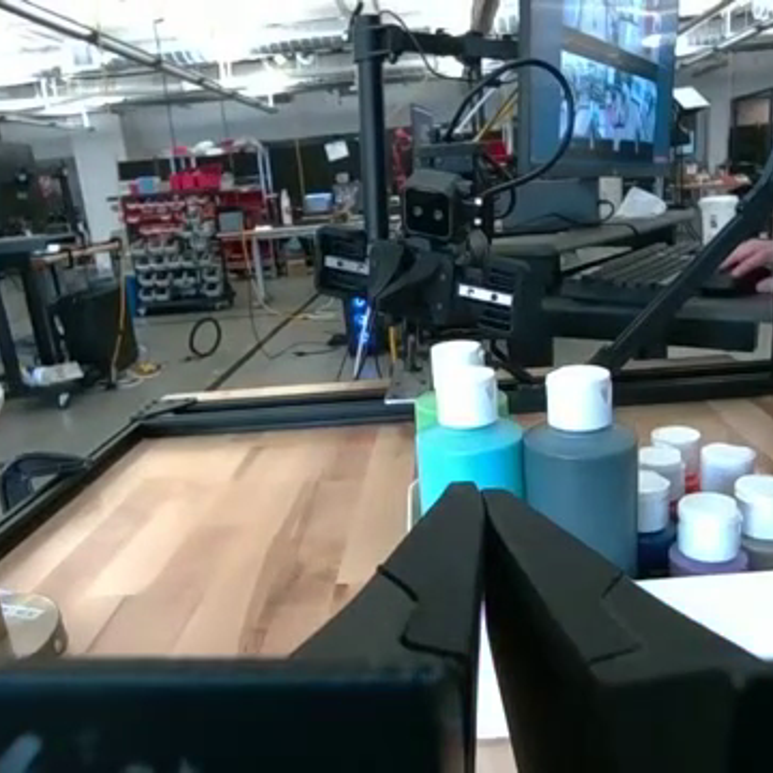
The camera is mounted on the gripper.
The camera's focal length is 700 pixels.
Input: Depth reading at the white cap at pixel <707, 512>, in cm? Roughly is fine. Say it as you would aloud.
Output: Twenty-nine centimetres
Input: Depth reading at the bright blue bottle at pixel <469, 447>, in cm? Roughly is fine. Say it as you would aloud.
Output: Twenty-nine centimetres
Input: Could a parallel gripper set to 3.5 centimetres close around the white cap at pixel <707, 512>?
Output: Yes
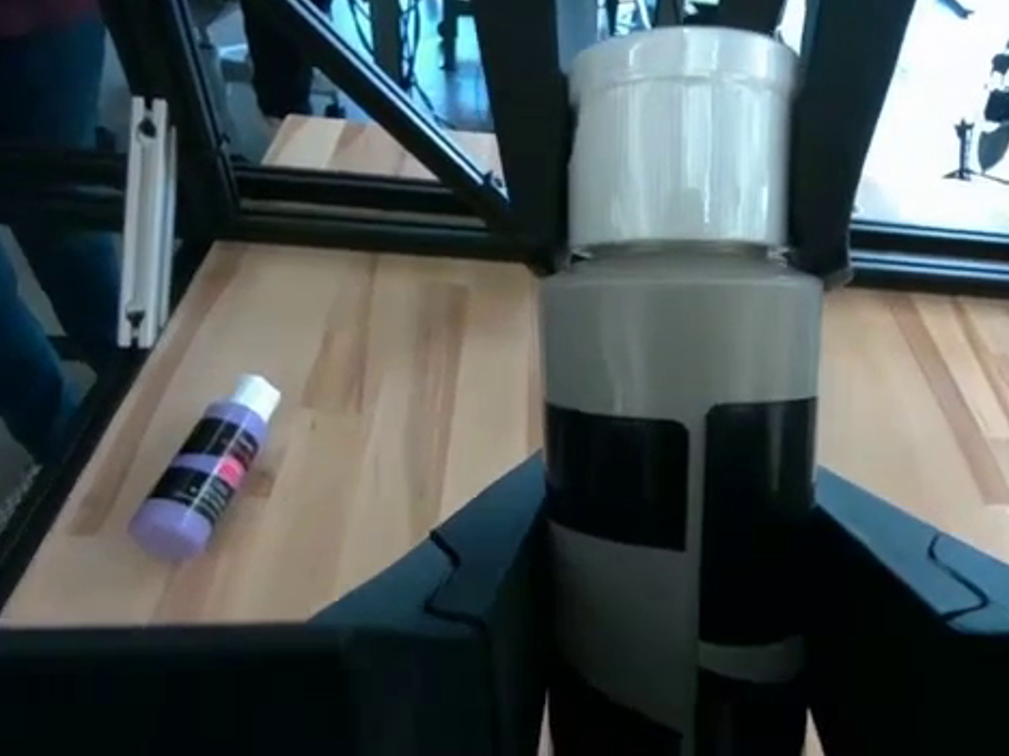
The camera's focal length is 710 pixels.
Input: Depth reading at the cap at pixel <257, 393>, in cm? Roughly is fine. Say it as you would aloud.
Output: Thirty-eight centimetres
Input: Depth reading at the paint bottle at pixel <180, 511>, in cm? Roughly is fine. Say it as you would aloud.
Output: Thirty-two centimetres
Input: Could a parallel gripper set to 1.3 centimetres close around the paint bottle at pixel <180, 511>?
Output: No
